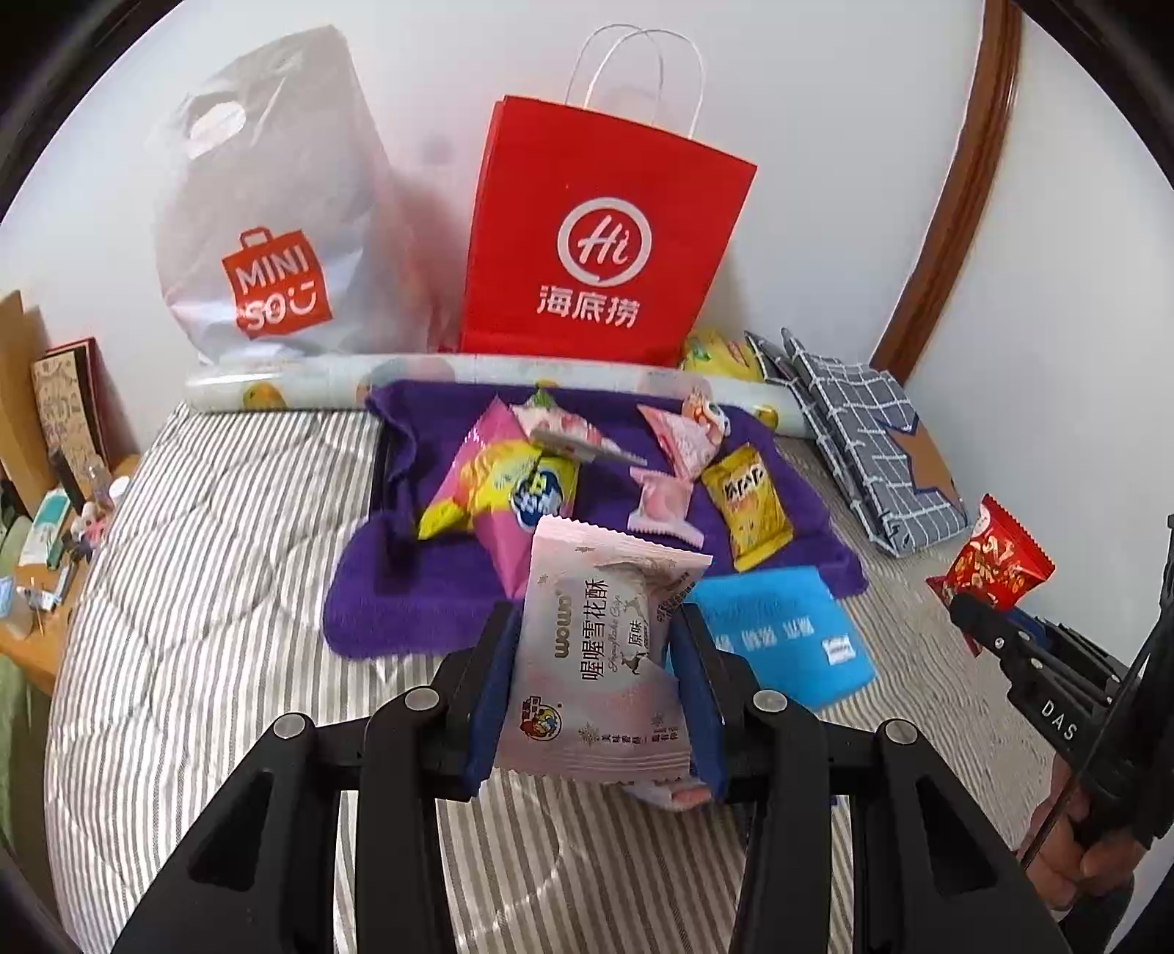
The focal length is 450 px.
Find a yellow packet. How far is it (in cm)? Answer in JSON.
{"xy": [748, 505], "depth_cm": 31.5}
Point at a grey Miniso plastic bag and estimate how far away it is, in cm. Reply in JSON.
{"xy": [271, 213], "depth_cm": 21.1}
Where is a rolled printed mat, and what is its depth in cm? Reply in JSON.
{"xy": [293, 382], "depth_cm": 29.6}
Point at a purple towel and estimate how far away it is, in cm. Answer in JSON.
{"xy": [412, 601], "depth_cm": 19.8}
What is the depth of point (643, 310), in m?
0.404
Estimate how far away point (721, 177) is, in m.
0.310
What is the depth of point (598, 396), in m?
0.383
